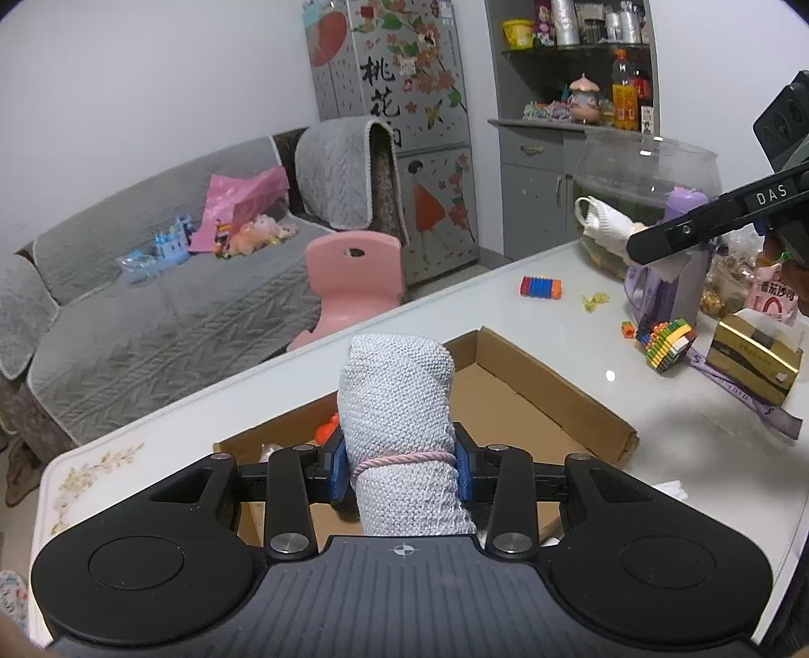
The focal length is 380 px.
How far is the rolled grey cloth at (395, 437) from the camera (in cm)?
12.0
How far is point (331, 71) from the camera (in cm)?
119.6
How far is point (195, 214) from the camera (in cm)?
124.4
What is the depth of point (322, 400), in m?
0.362
